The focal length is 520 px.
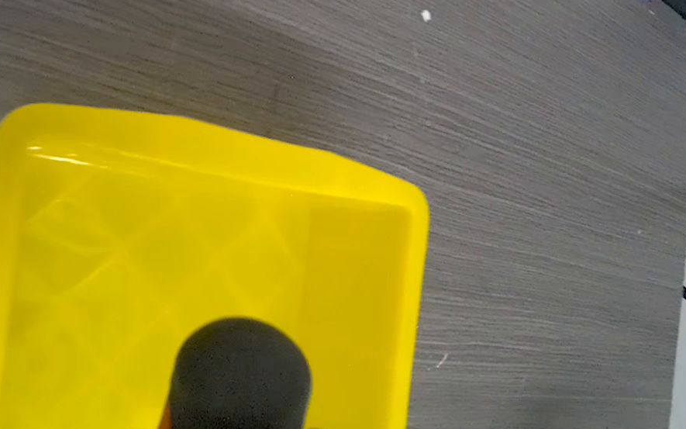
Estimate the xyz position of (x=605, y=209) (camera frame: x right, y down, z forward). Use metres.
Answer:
(0.225, -0.007, 0.554)

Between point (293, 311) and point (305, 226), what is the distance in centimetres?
4.3

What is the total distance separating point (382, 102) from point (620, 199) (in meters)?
0.320

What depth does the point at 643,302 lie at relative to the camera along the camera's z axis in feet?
1.987

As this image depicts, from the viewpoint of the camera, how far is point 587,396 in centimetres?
53.2

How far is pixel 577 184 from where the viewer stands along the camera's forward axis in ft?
1.701

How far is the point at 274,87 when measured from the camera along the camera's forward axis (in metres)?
0.286

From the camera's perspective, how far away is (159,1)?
237 mm

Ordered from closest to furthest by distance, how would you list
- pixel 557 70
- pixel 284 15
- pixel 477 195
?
pixel 284 15 → pixel 477 195 → pixel 557 70

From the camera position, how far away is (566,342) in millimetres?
507

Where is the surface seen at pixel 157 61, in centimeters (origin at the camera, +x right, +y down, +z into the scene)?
(-8.9, -7.0, 23.7)

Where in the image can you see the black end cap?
(236, 370)

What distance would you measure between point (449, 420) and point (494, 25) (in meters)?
0.272

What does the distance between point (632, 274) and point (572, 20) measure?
0.234 m

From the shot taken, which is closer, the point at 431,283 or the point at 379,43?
the point at 379,43

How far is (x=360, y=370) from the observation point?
0.248m

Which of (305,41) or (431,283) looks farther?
(431,283)

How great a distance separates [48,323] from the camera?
20.2cm
